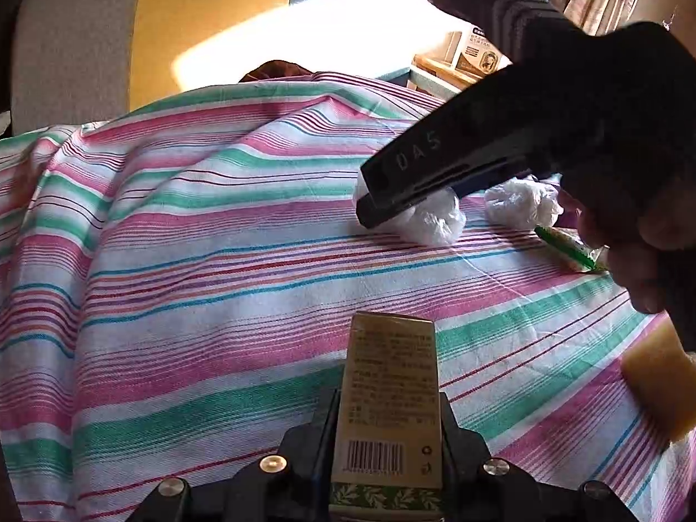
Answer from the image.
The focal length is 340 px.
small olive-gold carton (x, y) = <391, 361>
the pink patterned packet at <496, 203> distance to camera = no pink patterned packet in view
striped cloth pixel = <188, 268>
